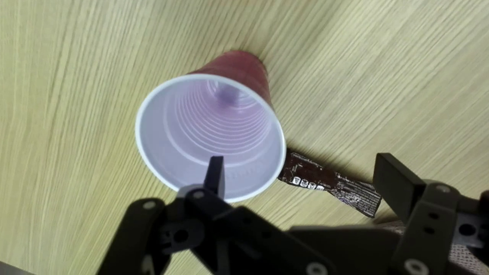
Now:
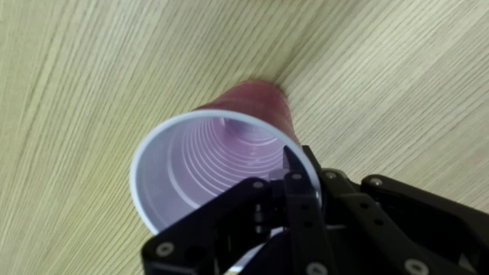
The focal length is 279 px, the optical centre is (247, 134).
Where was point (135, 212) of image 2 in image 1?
[151, 184]
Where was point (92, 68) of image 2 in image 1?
[100, 60]
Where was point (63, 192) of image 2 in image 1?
[88, 170]
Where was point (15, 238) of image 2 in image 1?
[53, 213]
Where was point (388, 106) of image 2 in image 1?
[362, 72]
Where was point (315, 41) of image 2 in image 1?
[290, 18]
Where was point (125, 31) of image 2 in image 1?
[124, 24]
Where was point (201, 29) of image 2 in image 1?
[189, 16]
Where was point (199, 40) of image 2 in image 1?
[187, 27]
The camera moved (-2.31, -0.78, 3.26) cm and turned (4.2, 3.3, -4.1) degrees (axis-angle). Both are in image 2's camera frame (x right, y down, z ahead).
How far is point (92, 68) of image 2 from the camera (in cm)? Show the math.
Same point in image 1: (100, 60)
Lens distortion: small
With the camera's turn undone = (100, 60) rotated by (-4.2, -3.3, 4.1) degrees = (87, 69)
Shift in x = 87 - 92 = -5 px, too small to triangulate
Depth ~ 24.2 cm
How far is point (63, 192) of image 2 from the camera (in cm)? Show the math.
Same point in image 1: (88, 170)
Lens distortion: small
With the camera's turn undone = (88, 170) rotated by (-4.2, -3.3, 4.1) degrees = (61, 180)
Shift in y = 180 - 192 = -12 px
Pixels from centre = 180 - 134 = 46 px
Depth = (focal length * move down - pixels from centre * move ahead) / shift = (279 * (-0.78) - 46 * 3.26) / (-12) = (-217.62 - 149.96) / (-12) = -367.58 / (-12) = 30.6 cm
